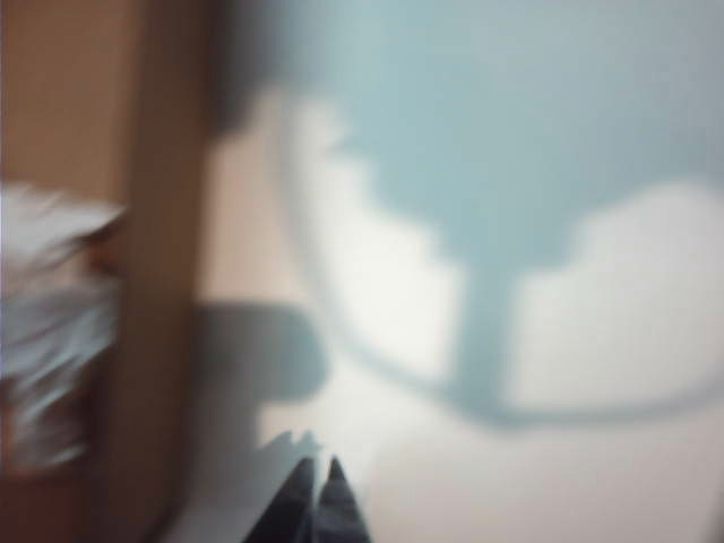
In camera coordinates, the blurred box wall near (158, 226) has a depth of 11.7 cm.
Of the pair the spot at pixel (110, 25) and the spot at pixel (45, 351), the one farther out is the spot at pixel (110, 25).
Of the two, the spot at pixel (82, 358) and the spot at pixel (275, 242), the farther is the spot at pixel (275, 242).
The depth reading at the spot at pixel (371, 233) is 15.0 cm.
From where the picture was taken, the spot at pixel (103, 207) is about 14.1 cm away.
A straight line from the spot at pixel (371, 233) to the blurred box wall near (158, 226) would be 5.9 cm long.
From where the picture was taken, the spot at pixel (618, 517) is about 14.6 cm away.
